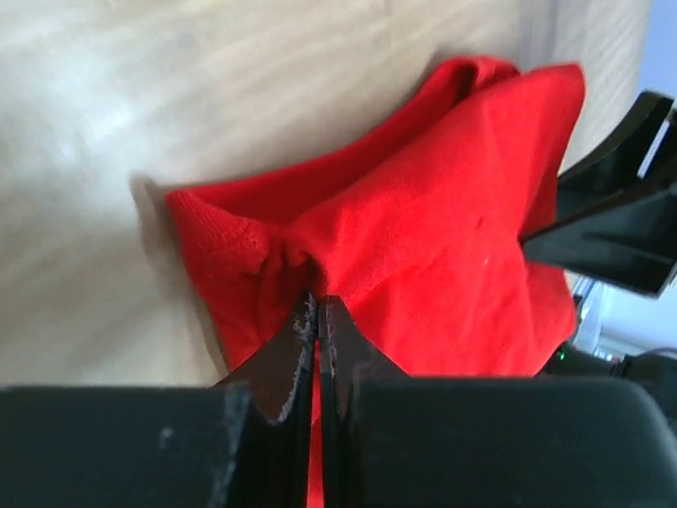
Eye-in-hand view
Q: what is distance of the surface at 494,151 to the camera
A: 9.0 in
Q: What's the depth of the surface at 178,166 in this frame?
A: 5.2 in
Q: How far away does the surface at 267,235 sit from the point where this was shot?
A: 5.8 in
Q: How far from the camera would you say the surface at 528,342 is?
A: 11.7 in
